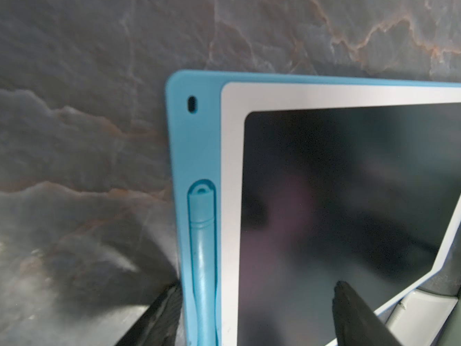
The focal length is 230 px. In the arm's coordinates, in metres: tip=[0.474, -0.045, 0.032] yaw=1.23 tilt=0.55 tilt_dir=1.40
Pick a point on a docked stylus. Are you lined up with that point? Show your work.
Docked stylus: pixel (202, 252)
Spot straight below the gripper: (240, 279)
Gap right in the image ≈ -0.016 m
Gap up in the image ≈ 0.022 m
Image right, in the arm's axes = (cos(yaw), sin(yaw)) = (cos(1.23), sin(1.23)) = (0.334, 0.942)
Image up, in the arm's axes = (-sin(yaw), cos(yaw)) = (-0.942, 0.334)
Move = gap right · image right + gap up · image up = -0.016 · (0.334, 0.942) + 0.022 · (-0.942, 0.334) = (-0.026, -0.008) m
Goal = tip + move = (0.474, -0.045) + (-0.026, -0.008) = (0.448, -0.053) m
Length of the move = √((-0.026)² + (-0.008)²) = 0.027 m
Lined up (within 0.02 m)? 0.027 ≥ 0.02, so no
